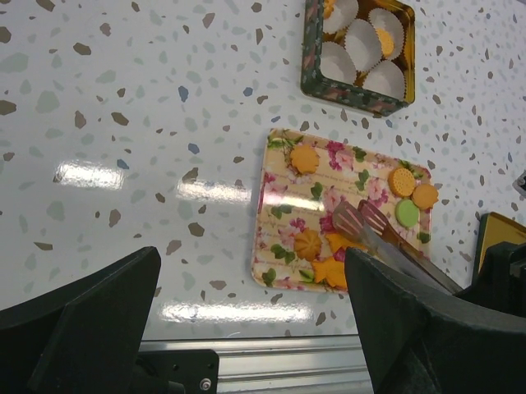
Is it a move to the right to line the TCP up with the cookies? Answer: Yes.
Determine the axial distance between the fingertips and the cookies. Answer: Approximately 25.6 centimetres.
